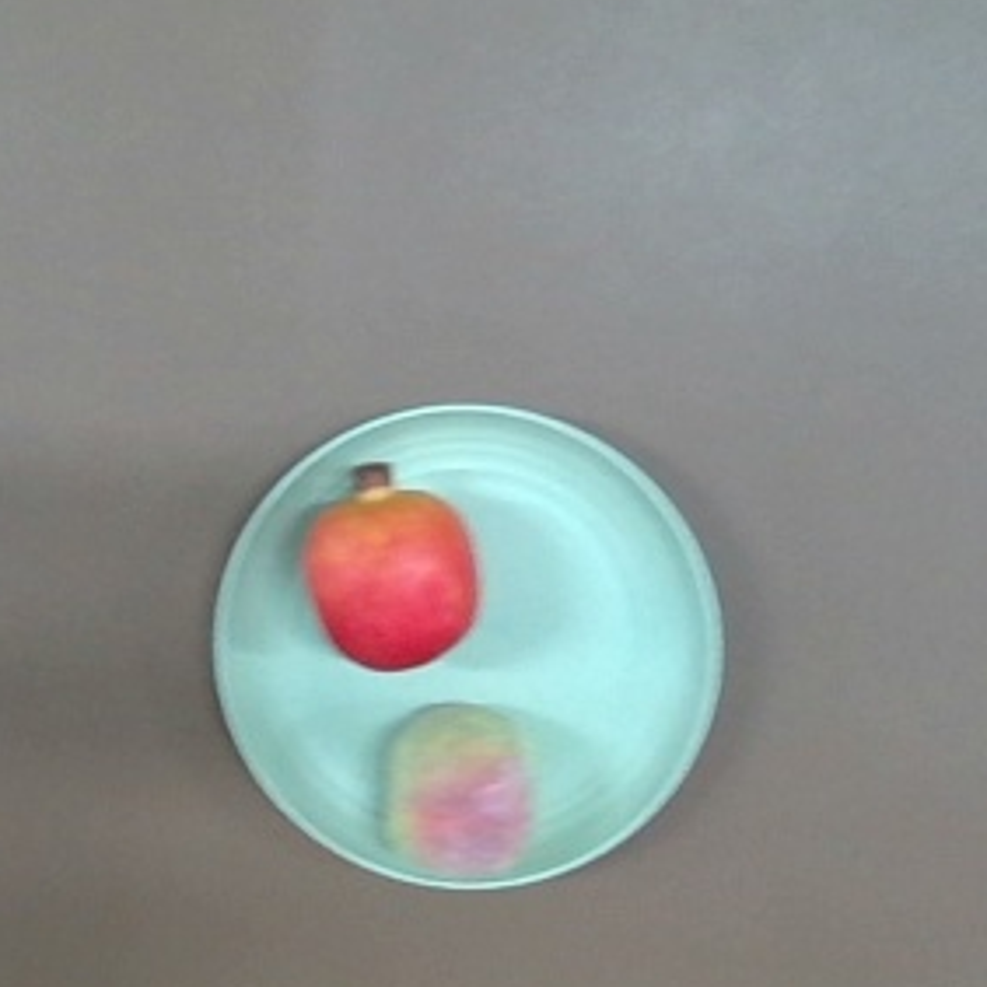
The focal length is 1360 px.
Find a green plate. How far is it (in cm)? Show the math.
Location: (596, 645)
Endpoints: (215, 647), (719, 647)
Span in the image = 719 - 215 = 504 px
Physical span ~ 22.9 cm
Distance from the camera = focal length * physical span / span in the image = 1360 * 22.9 / 504 = 61.8 cm
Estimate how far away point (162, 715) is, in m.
0.66
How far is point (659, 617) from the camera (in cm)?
61.4
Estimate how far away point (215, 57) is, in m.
0.58
